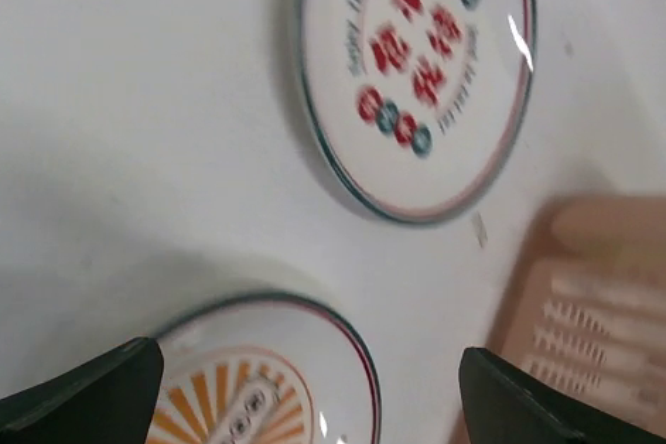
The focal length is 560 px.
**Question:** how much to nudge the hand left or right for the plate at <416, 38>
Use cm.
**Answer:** right 5.3 centimeters

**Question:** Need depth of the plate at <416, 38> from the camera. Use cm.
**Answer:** about 31.1 centimeters

